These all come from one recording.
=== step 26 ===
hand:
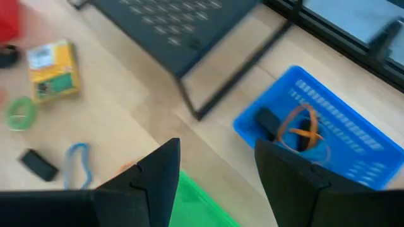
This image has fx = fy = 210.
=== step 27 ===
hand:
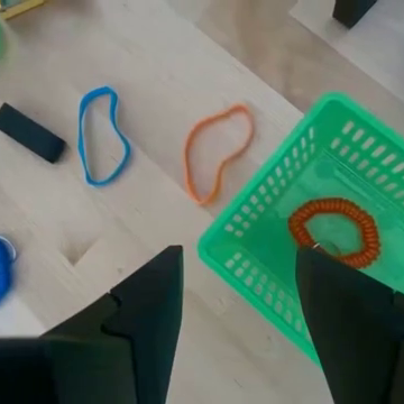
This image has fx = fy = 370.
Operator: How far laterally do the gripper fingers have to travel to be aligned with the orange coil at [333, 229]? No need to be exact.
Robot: 68 mm to the right
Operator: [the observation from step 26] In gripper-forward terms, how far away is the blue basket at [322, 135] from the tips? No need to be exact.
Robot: ~141 mm
